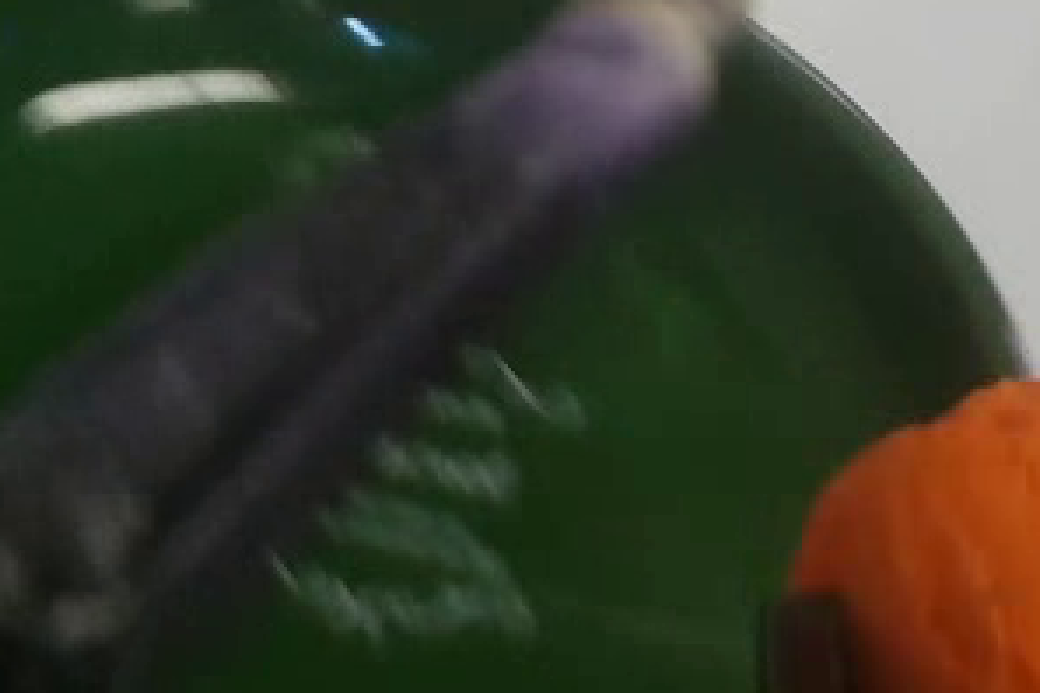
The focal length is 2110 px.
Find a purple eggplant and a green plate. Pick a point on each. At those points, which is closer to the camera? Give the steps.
Purple eggplant: at (197, 428), depth ≈ 30.4 cm
Green plate: at (33, 96), depth ≈ 36.3 cm
Compare the depths: 30.4 < 36.3
Closer to the camera: purple eggplant
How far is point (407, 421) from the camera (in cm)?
35.7
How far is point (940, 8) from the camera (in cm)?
48.4
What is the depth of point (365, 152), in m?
0.35
